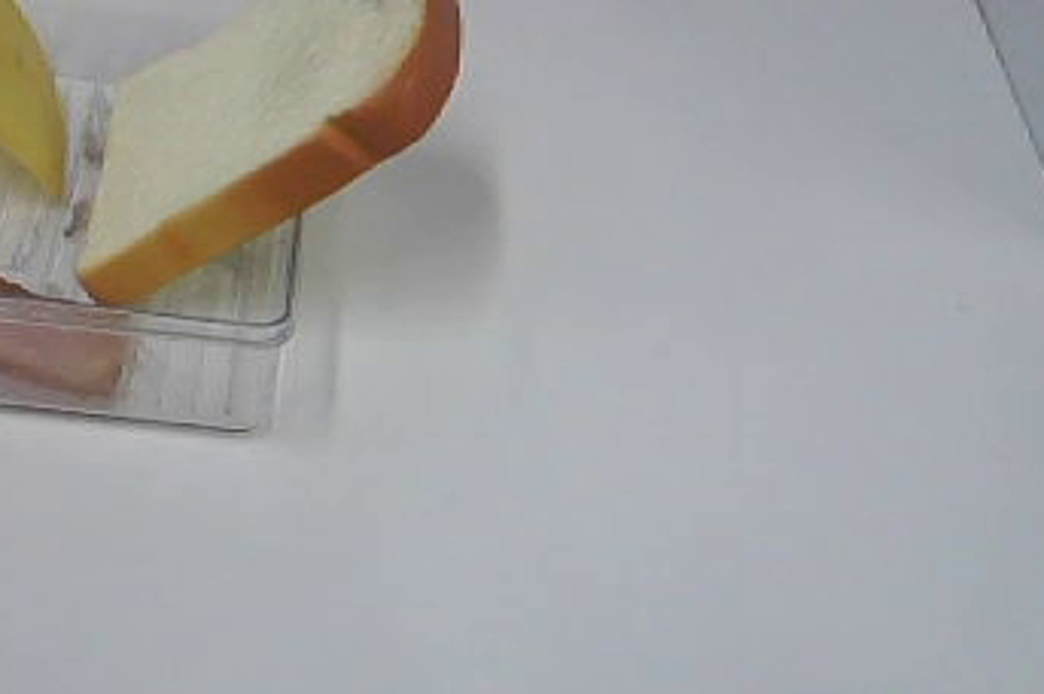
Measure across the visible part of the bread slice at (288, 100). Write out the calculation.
Actual size ≈ 13.1 cm
Edge pixels: (90, 218), (456, 0)
Size in the image = √((456 - 90)² + (218 - 0)²) = 426 px
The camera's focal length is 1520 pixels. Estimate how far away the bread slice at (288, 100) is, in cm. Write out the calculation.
Depth = focal length · actual size / size in the image = 1520 · 13.1 / 426 = 46.7 cm
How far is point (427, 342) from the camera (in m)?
0.491
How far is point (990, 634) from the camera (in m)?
0.433
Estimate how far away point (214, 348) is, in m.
0.431
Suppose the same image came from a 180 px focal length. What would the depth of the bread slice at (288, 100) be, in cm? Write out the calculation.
Depth = focal length · actual size / size in the image = 180 · 13.1 / 426 = 5.5 cm
